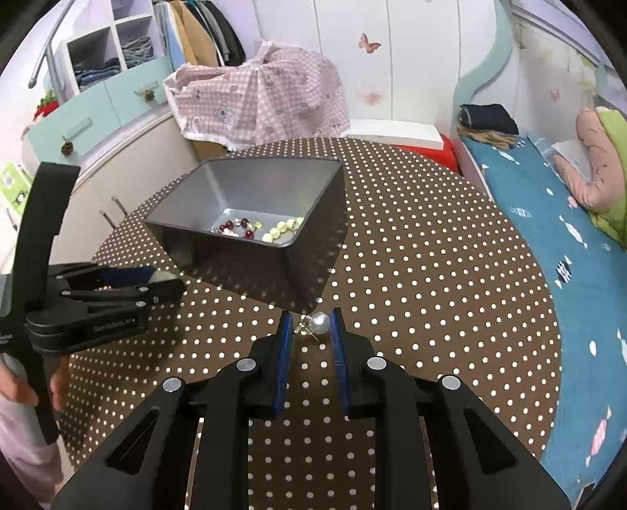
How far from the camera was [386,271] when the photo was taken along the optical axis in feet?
0.59

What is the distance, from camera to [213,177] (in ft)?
0.75

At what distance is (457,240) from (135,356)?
30.3 centimetres

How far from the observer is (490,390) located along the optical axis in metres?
0.10

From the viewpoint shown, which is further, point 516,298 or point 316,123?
point 316,123

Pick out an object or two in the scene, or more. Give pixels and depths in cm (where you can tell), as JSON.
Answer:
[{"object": "box", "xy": [250, 251], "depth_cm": 12.9}, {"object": "blue sheet", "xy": [556, 219]}, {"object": "pearl earring", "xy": [319, 324], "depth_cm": 12.4}]

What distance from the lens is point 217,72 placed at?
0.80 metres

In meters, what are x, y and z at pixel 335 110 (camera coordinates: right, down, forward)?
(0.137, -0.779, 1.085)

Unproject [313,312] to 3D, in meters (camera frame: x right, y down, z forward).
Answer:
(0.003, 0.036, 0.169)

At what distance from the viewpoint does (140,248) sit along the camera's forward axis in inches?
10.07

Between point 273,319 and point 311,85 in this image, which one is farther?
point 311,85

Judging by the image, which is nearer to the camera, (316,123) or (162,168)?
(162,168)

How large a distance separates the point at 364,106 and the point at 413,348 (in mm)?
1496

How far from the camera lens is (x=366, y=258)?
192 mm

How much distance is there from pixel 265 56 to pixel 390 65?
2.300 feet

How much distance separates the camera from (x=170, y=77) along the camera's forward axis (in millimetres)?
659

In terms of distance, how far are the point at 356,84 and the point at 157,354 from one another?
60.19 inches

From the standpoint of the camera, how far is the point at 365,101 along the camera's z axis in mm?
1199
